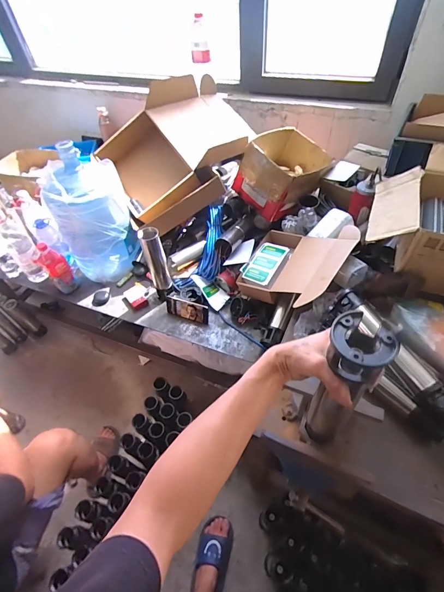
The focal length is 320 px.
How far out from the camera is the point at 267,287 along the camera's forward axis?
1.034m

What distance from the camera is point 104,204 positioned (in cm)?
107.7

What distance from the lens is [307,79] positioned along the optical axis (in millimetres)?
1452

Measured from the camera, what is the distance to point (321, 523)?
0.967 meters

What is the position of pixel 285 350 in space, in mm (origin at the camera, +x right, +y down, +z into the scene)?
(89, 76, 440)

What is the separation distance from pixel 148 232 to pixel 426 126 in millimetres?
966

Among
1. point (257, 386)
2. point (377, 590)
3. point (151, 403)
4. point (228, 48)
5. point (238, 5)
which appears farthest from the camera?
point (228, 48)

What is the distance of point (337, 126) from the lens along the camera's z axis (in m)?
1.459

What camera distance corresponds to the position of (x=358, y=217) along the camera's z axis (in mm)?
1138

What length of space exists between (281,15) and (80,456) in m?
1.894

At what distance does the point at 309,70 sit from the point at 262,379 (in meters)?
1.547

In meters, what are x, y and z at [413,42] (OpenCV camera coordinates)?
(0.706, -0.937, 1.165)

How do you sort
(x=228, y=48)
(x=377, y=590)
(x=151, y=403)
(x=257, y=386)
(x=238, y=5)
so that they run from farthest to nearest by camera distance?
(x=228, y=48) → (x=238, y=5) → (x=151, y=403) → (x=377, y=590) → (x=257, y=386)

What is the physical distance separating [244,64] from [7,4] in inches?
58.49

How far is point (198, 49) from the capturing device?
1445 millimetres

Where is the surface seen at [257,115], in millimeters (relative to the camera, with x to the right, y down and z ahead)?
(172, -872, 1521)

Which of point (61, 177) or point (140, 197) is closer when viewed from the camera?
point (61, 177)

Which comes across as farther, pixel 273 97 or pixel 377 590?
pixel 273 97

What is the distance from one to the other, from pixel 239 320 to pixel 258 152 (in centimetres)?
59.8

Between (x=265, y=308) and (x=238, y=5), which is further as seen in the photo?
(x=238, y=5)

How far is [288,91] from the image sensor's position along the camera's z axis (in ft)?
4.937

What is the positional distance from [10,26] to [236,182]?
182.2 centimetres

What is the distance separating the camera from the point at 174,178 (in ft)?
5.454
